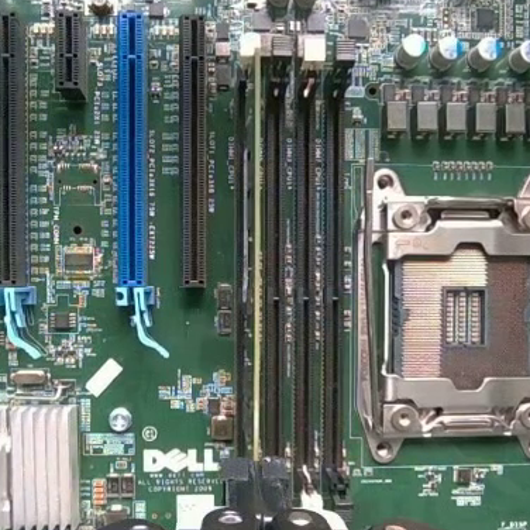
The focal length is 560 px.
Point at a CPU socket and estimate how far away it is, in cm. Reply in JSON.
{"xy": [461, 276], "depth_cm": 19.7}
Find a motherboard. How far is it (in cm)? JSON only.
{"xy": [240, 213], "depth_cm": 19.5}
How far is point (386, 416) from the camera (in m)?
0.19
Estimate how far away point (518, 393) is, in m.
0.20
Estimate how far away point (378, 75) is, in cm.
19.7
